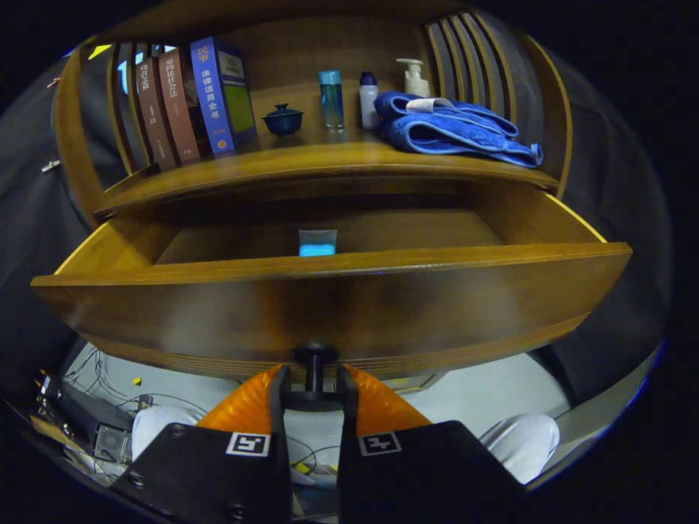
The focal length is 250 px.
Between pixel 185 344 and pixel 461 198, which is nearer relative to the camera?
pixel 185 344

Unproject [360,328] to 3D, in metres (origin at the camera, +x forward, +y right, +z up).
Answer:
(0.122, 0.006, -0.038)

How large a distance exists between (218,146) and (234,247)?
210 millimetres

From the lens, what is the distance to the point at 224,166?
231mm

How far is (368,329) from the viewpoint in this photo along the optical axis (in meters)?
0.123

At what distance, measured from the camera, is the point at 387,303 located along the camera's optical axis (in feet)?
0.368

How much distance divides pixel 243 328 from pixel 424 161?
0.206 meters

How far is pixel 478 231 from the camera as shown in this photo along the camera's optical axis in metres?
0.304

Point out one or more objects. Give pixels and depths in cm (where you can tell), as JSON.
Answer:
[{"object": "folded blue towel", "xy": [455, 127], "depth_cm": 20.7}, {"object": "pump bottle", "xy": [414, 76]}, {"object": "white bottle", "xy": [368, 101]}, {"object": "small dark-blue lidded cup", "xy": [283, 119], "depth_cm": 34.5}, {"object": "countertop", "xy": [318, 158], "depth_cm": 21.7}, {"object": "box", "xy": [88, 422]}]

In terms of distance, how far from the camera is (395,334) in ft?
0.418

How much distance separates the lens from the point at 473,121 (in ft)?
0.678

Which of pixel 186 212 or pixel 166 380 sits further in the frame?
pixel 166 380

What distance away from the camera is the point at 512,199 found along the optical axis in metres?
0.246

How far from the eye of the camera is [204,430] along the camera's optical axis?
0.054 m

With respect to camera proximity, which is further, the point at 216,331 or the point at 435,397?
the point at 435,397

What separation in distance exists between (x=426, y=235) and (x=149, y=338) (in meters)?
0.301

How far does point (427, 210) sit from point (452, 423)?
0.327 meters

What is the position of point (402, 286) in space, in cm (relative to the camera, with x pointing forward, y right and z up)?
(10.7, 2.3, -1.2)
